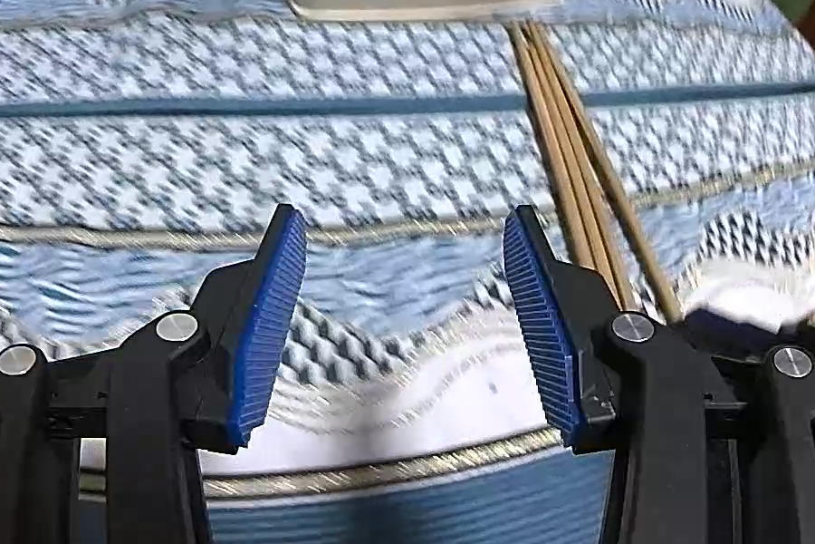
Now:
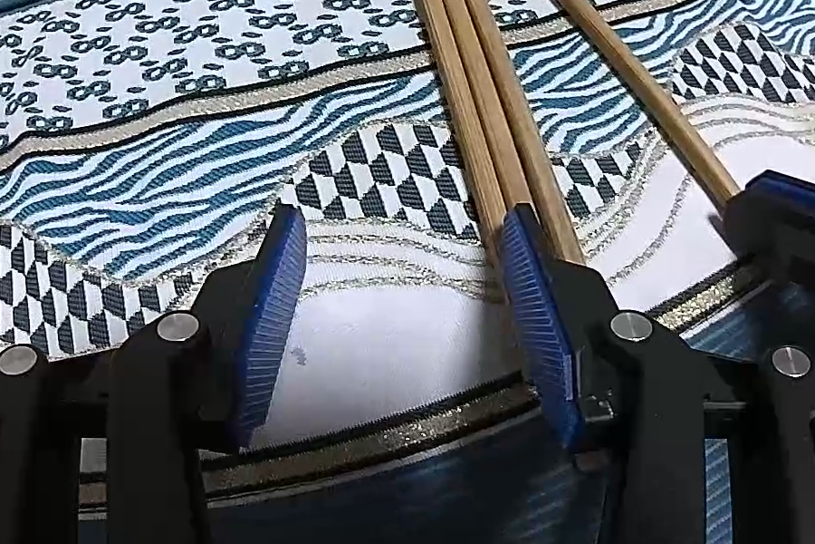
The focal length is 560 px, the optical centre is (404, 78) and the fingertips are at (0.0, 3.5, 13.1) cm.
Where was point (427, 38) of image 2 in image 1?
[558, 202]
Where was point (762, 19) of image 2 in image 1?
[761, 208]
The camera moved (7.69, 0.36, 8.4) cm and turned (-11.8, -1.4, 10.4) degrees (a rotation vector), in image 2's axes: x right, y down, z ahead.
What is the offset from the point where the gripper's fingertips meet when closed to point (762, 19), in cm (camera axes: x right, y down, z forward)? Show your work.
Match in image 1: (761, 208)
Lens distortion: too large to triangulate
Depth: about 19.2 cm
Right of the camera: about 14.5 cm
Down from the camera: about -2.4 cm
From the fingertips = (right, down, depth) - fingertips = (14.5, -2.4, 19.2) - (0.0, 3.5, 13.1) = (14.5, -5.9, 6.1) cm
Is that point where the fingertips would close? no
